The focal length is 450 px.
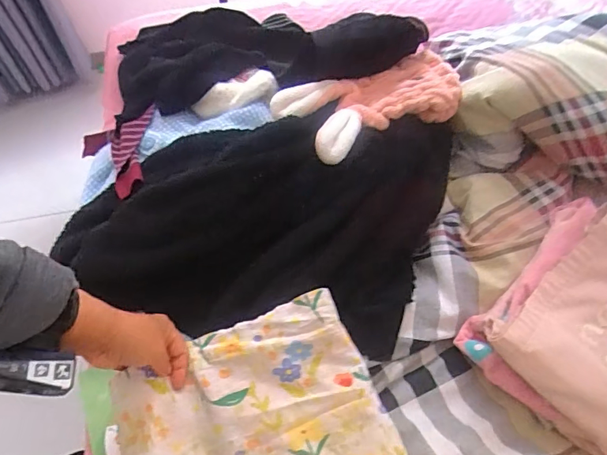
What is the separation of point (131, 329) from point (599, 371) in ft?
1.54

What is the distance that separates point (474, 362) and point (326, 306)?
0.583ft

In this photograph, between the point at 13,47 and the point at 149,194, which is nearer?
the point at 149,194

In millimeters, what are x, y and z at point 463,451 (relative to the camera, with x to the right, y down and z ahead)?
(159, 222, 447)

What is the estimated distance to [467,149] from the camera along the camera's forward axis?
627 millimetres

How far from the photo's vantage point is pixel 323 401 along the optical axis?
0.46 metres

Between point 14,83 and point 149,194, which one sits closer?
point 149,194

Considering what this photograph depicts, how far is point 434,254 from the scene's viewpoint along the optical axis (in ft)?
1.85

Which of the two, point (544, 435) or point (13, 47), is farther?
point (13, 47)

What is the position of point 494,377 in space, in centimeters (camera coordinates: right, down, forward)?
(20.4, 16.0, 48.2)

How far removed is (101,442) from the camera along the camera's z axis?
50.4cm

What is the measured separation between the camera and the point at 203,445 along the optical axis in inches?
17.93

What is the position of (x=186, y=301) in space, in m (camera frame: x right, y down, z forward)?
(-0.140, 0.088, 0.540)

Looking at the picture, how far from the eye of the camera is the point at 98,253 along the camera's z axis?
544 millimetres

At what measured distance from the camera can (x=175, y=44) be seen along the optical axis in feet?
2.65

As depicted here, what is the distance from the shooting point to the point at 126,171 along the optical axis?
626 mm

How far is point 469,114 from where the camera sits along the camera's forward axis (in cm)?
59.0

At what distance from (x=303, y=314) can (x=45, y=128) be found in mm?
1346

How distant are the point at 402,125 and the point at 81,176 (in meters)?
1.29

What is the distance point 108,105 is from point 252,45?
410mm

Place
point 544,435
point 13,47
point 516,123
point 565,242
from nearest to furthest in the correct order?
point 544,435
point 565,242
point 516,123
point 13,47

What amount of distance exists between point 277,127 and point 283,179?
0.349 ft

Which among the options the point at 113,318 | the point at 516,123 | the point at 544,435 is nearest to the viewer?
the point at 113,318
